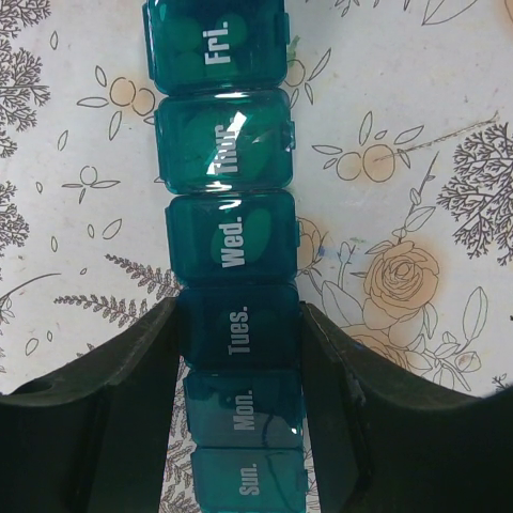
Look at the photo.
[request] how far from the point at pixel <230, 160> are the gripper tips right now
(in cm)
[reply] 5.4
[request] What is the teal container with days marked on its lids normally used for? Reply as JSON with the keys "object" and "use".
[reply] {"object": "weekly pill organizer", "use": "sorting and storing pills by day of the week"}
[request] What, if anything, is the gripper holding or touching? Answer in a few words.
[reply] A teal pill organizer, near "Tues."
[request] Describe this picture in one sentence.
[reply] A black two-fingered gripper reaches around a teal weekly pill organizer lying on a white surface printed with flowers, leaves and berries.
